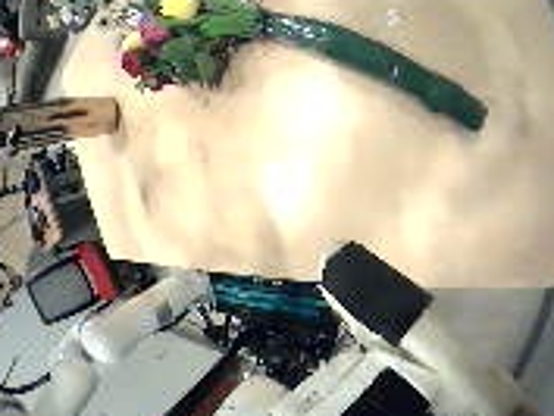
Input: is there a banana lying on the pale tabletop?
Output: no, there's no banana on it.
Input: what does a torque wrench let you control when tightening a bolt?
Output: it lets you control how much turning force you put on the bolt.
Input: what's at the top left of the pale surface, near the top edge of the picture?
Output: a bunch of flowers
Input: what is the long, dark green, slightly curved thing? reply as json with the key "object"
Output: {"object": "cucumber"}
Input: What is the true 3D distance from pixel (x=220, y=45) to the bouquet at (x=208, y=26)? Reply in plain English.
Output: About 41 mm, straight-line.
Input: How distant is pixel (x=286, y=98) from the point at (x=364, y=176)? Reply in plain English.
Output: roughly 154 mm
